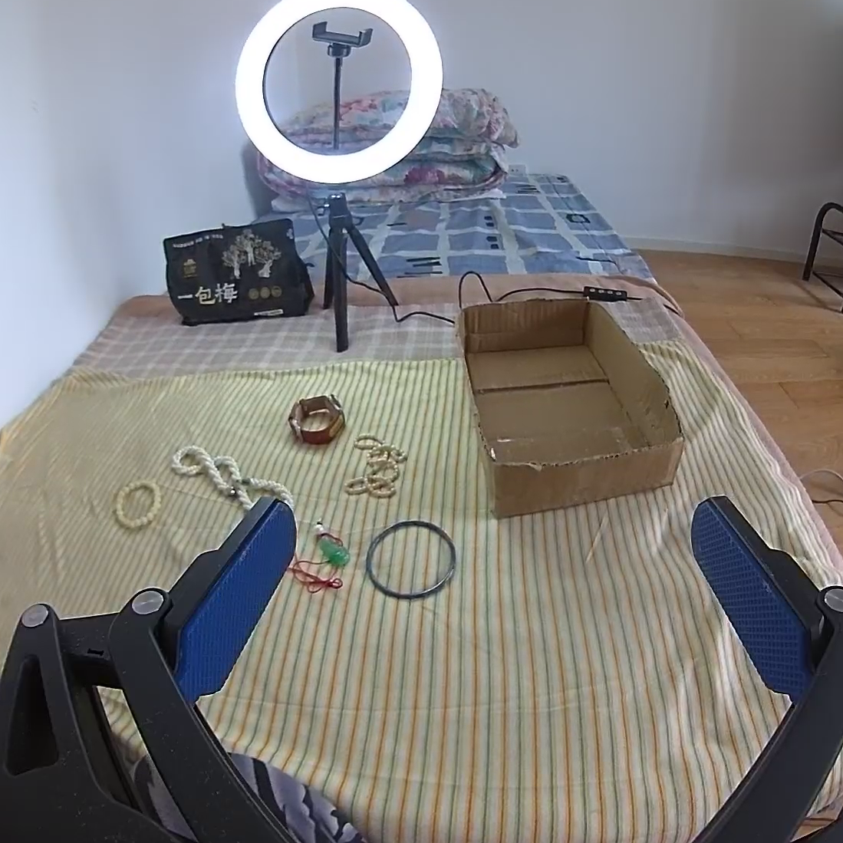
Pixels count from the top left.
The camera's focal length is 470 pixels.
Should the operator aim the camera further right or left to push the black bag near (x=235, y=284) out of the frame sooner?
right
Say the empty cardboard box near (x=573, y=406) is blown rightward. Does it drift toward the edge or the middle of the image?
the edge
